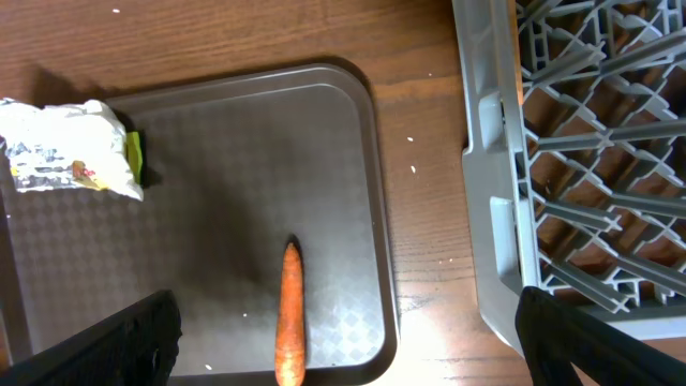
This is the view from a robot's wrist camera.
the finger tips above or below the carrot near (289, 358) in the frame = above
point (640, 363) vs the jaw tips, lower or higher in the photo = lower
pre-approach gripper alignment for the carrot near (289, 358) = 4.6 centimetres left and 19.6 centimetres down
